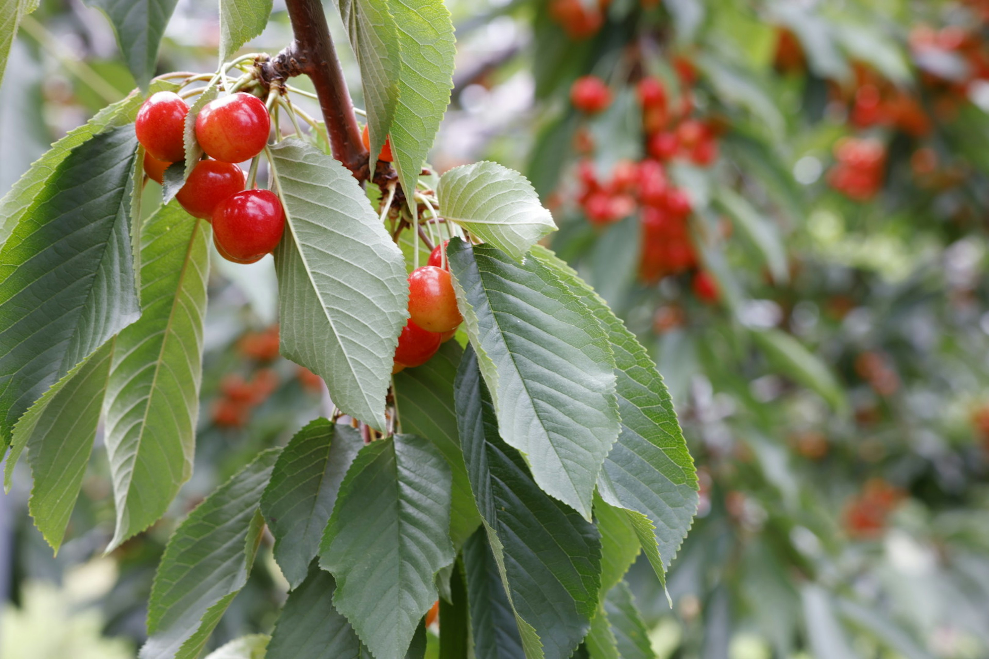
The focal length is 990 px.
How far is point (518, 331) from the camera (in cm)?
27.9
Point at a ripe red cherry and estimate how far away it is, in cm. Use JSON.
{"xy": [233, 128], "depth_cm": 26.4}
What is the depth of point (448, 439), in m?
0.312
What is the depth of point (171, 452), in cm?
32.9
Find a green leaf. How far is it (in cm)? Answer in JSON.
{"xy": [157, 372], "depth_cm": 32.4}
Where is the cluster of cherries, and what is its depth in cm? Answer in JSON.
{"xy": [218, 171], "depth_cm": 28.6}
